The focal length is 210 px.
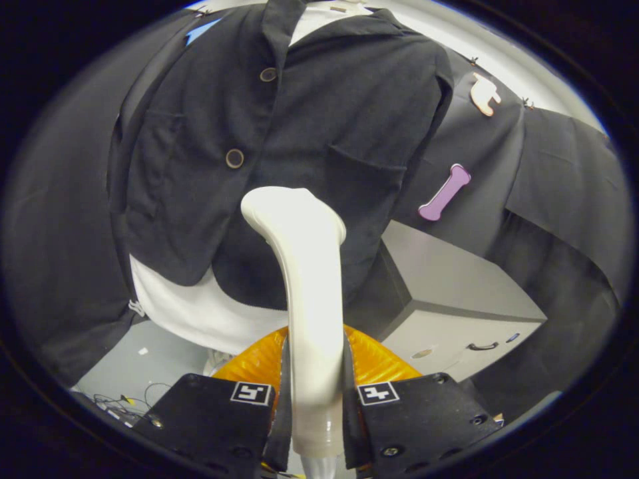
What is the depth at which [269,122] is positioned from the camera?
0.596 feet

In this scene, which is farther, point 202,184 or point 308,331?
point 202,184

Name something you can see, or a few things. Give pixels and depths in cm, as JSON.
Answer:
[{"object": "dark jacket", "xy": [287, 140], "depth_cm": 19.2}, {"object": "white shirt", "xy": [194, 313], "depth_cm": 24.2}, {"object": "grey cabinet", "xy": [461, 293], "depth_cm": 23.1}, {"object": "garment steamer", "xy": [304, 293], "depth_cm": 11.6}]

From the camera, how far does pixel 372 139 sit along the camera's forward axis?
19.9 centimetres

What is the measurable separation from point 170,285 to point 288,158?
232mm

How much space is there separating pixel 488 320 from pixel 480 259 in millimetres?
339

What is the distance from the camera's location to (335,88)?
0.567ft

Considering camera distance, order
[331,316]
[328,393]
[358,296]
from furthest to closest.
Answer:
[358,296], [331,316], [328,393]

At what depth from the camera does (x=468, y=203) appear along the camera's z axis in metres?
0.772

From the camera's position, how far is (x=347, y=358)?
0.090 meters

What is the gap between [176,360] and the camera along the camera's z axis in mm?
687

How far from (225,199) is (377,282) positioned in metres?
0.208

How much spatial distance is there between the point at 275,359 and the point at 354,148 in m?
0.217

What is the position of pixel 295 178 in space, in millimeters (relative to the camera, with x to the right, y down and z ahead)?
(-24, -71, 209)

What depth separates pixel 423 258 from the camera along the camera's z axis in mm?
295

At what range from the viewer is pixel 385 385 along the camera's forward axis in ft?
0.194

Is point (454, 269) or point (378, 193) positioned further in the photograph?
point (454, 269)

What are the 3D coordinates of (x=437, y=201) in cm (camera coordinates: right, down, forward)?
(48.6, -17.9, 77.5)
